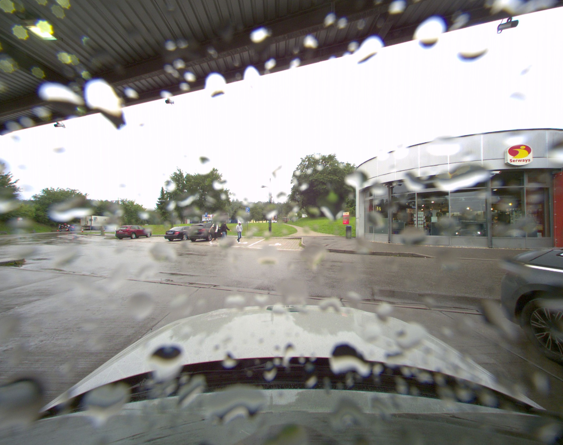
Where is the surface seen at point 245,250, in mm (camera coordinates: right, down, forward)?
(-2015, 1546, 12803)

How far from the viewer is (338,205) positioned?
40904 mm

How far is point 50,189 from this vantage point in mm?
55264

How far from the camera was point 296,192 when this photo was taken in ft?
144

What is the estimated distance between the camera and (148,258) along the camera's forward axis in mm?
9888

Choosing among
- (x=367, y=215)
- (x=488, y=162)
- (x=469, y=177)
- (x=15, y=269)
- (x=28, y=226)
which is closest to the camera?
(x=15, y=269)

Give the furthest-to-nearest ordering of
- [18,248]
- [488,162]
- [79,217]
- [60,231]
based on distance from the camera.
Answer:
[79,217] → [60,231] → [18,248] → [488,162]

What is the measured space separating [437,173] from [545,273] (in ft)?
35.7

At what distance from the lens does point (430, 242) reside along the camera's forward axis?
478 inches

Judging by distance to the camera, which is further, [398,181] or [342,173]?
[342,173]

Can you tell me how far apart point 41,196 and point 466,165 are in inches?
3067

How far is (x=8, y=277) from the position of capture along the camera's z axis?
6638 millimetres

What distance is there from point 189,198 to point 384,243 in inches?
1829

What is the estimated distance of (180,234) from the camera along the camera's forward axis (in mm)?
21707

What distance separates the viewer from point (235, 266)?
25.7ft

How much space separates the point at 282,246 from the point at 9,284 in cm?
1097

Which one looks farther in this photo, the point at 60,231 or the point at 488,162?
the point at 60,231

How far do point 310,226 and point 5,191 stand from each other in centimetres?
5651

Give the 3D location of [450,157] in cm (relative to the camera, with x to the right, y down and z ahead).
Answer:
(844, -322, 1128)

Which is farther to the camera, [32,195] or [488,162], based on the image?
[32,195]

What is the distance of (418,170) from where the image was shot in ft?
40.0

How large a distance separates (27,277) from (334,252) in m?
10.7

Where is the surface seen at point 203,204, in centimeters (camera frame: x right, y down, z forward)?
(-2108, -478, 6149)
